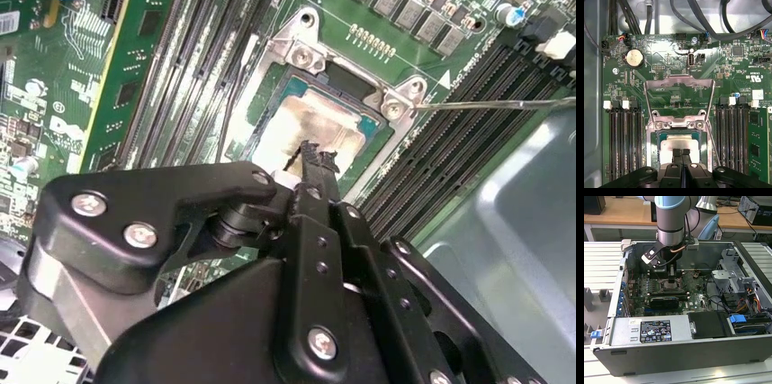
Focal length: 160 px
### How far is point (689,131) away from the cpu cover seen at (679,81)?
57 mm

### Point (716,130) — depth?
181 mm

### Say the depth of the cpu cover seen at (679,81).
178 mm

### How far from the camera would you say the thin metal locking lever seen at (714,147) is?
180 mm

